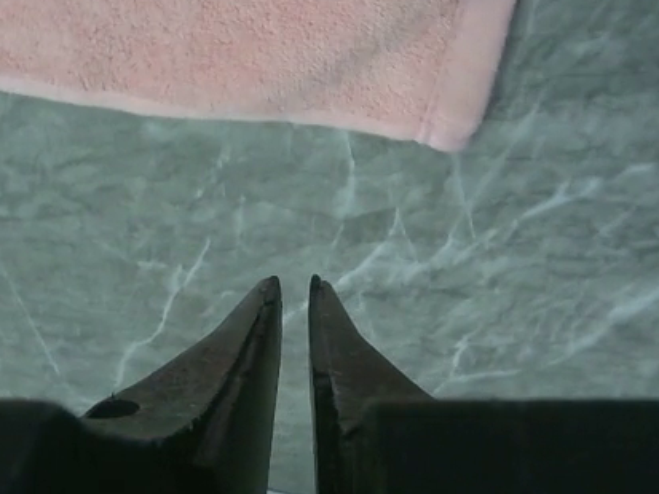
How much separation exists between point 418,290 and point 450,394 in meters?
0.06

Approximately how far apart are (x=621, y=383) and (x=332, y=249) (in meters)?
0.13

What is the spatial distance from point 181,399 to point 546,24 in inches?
5.56

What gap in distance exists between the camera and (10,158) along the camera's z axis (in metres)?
0.24

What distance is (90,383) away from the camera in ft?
1.10

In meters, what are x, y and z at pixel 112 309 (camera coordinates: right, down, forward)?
(-0.100, 0.029, 0.289)

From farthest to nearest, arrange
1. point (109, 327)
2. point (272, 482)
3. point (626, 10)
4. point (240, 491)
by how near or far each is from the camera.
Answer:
point (109, 327) > point (626, 10) > point (272, 482) > point (240, 491)

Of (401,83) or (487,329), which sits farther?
(487,329)

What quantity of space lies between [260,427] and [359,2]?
0.12 m

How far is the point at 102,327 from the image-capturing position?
30.0cm

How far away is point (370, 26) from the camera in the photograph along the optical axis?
176 millimetres

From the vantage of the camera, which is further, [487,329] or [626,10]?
[487,329]

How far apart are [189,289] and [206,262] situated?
0.02m

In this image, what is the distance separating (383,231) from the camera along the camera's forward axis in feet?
0.74

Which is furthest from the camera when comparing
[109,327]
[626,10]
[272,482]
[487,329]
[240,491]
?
[109,327]

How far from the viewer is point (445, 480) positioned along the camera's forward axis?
32 millimetres

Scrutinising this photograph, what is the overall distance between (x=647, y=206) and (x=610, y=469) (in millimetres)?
189

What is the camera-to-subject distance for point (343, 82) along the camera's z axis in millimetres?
190

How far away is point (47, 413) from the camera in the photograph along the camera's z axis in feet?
0.11

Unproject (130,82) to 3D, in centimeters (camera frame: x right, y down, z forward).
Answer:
(-6.6, -5.5, 20.4)

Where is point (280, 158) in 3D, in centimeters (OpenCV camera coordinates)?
(-1.7, -3.0, 21.3)

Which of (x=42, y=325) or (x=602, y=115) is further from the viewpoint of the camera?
(x=42, y=325)

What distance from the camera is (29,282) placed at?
0.944ft
